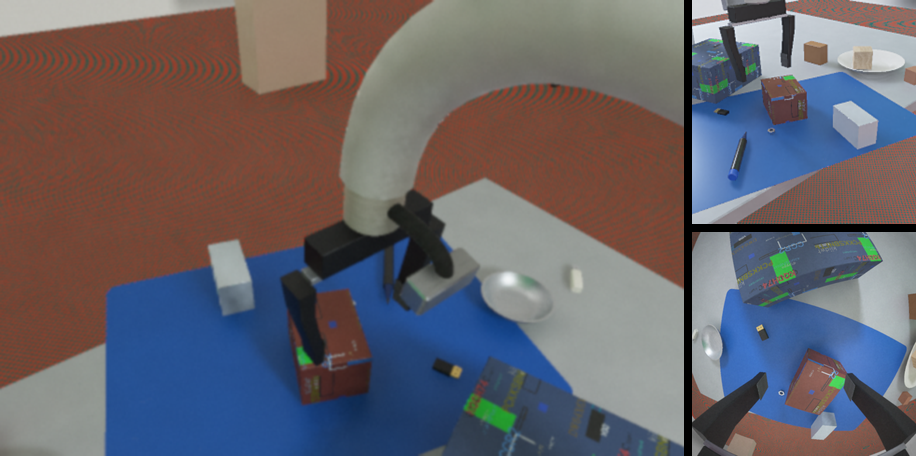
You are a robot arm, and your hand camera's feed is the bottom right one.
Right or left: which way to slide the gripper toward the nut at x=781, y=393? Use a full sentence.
With the gripper as reference, the nut at x=781, y=393 sits to the left.
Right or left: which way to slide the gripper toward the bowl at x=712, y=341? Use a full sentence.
With the gripper as reference, the bowl at x=712, y=341 sits to the left.
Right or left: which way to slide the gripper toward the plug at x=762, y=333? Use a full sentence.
With the gripper as reference, the plug at x=762, y=333 sits to the left.
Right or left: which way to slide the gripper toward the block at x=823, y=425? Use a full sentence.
With the gripper as reference, the block at x=823, y=425 sits to the right.
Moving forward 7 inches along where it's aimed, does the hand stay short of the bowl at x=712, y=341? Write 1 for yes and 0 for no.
0
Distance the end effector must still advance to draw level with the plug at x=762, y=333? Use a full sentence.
To be level with the plug at x=762, y=333, the gripper must still advance 0.074 meters.
